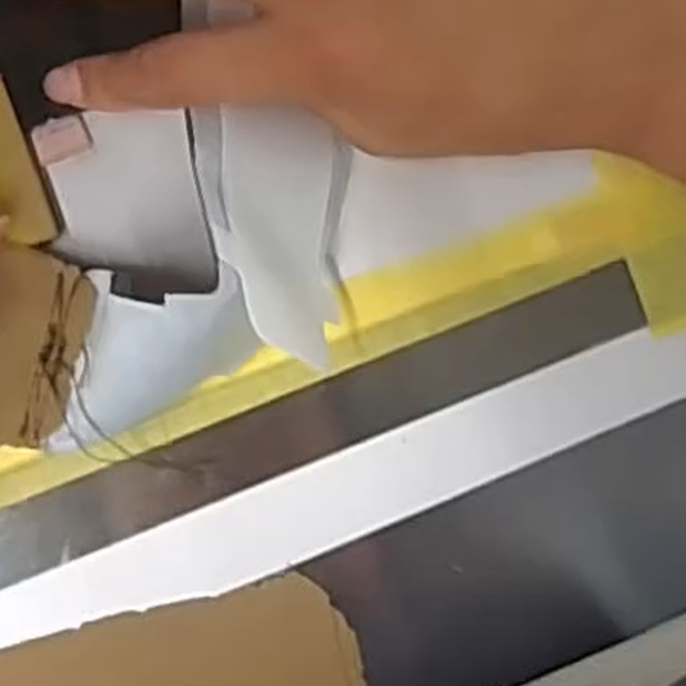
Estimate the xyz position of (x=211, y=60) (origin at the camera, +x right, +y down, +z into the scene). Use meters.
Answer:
(-0.033, -0.070, 0.253)

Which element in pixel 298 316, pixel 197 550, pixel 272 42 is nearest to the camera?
pixel 272 42

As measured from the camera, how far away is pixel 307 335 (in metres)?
0.28

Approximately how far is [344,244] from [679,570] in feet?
0.78

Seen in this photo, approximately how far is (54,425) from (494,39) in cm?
15.6

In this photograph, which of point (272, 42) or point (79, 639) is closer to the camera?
point (272, 42)

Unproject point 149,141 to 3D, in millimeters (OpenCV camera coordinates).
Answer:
(-55, -57, 291)

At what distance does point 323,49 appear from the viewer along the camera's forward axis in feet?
0.80

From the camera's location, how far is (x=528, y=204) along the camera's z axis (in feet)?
1.01

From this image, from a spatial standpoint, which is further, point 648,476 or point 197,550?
point 648,476

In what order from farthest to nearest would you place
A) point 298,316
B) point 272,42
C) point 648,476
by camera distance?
point 648,476 → point 298,316 → point 272,42

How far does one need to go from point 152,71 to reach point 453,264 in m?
0.10

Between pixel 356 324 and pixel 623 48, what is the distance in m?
0.11

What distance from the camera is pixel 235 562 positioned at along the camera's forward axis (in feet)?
0.99

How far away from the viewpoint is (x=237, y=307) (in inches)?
9.82

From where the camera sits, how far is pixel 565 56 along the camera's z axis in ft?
0.82

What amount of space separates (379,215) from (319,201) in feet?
0.07

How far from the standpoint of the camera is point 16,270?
0.911 feet

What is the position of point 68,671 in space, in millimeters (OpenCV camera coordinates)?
(-76, 90, 295)

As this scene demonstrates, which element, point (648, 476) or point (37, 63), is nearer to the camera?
point (37, 63)

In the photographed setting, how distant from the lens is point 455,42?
245 mm

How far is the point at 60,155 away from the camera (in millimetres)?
290

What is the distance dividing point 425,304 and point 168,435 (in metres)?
0.08
